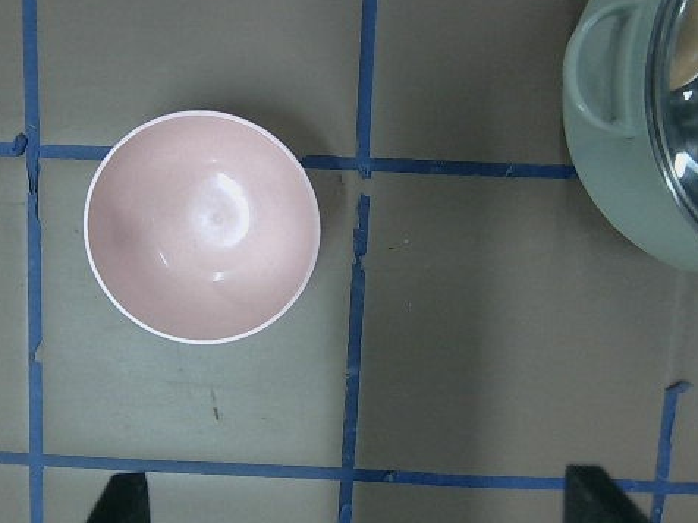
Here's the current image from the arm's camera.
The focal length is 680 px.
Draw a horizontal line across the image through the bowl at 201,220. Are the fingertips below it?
Yes.
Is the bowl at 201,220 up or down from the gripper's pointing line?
The gripper should go up.
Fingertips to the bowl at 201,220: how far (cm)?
34.8 cm, roughly.
